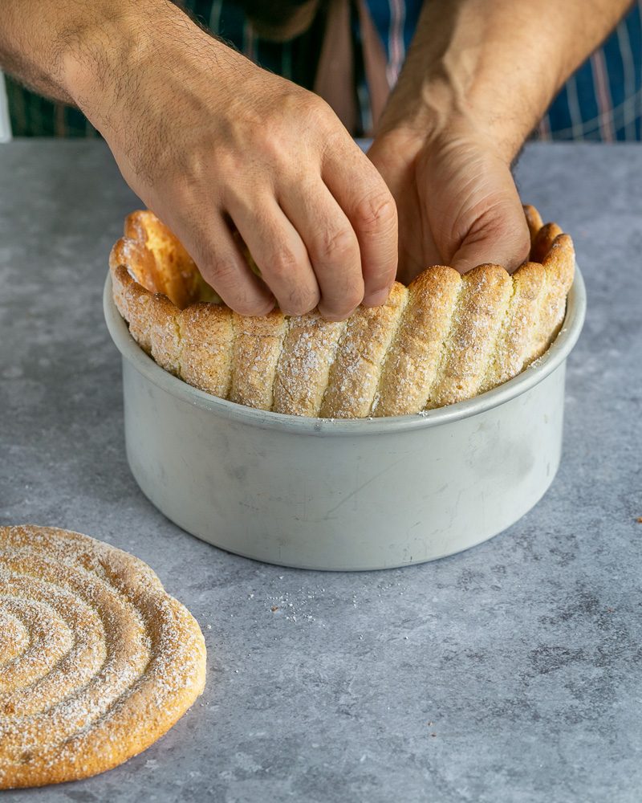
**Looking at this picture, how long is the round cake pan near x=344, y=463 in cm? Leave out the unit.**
19.6

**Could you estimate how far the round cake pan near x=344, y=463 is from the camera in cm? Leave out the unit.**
68.0

